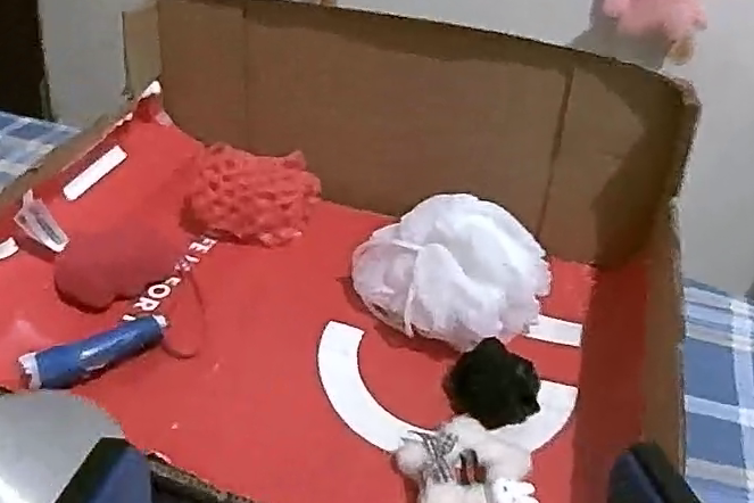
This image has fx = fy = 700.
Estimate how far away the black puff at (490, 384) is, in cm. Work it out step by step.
True size ~ 4.5 cm
Edges: (456, 361), (533, 413)
Apparent size = sqrt((533 - 456)**2 + (413 - 361)**2) = 93 px
Distance from the camera = focal length * true size / apparent size = 700 * 4.5 / 93 = 33.9 cm
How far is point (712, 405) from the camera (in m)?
0.352
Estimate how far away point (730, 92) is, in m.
1.159
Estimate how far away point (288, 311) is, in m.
0.391
